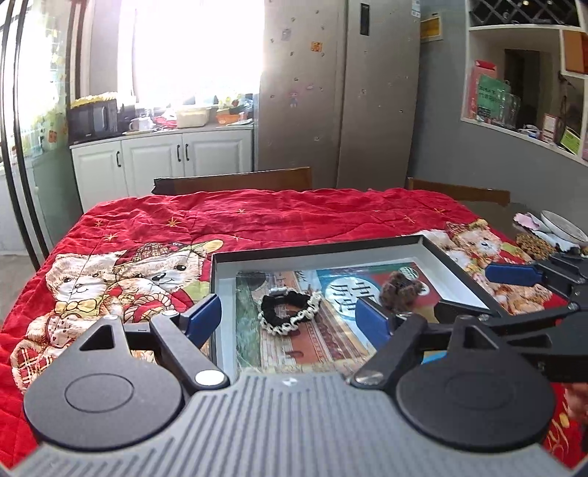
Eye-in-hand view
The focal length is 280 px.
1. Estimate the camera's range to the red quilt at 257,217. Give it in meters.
0.504 m
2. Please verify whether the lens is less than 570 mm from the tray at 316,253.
yes
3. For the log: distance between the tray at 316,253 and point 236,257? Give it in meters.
0.106 m
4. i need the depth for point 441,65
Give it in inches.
45.2 in
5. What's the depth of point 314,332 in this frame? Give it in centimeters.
27.1 cm
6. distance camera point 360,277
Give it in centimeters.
35.5 cm
